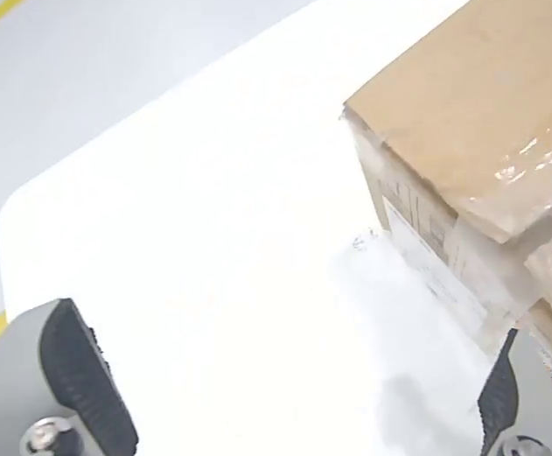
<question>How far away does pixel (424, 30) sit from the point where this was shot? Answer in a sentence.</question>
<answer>Pixel (424, 30) has a depth from the camera of 43.7 cm.</answer>
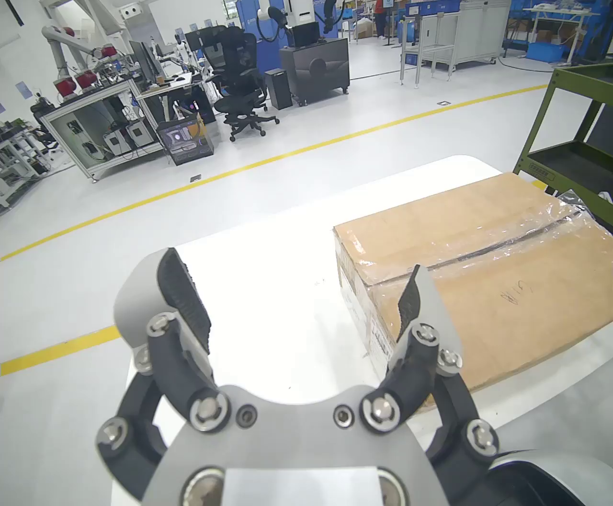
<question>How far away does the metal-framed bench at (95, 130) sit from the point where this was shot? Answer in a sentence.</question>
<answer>The metal-framed bench at (95, 130) has a depth from the camera of 265.3 cm.</answer>
